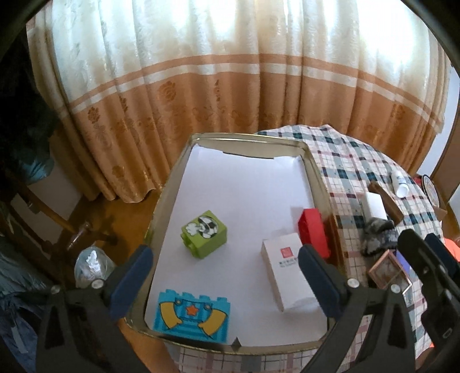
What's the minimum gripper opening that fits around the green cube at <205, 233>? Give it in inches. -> roughly 1.8 inches
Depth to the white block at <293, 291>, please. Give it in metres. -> Somewhere near 0.135 metres.
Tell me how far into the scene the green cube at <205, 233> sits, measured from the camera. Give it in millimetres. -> Close to 173 millimetres.
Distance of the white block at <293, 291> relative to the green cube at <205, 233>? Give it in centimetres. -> roughly 10.3 centimetres
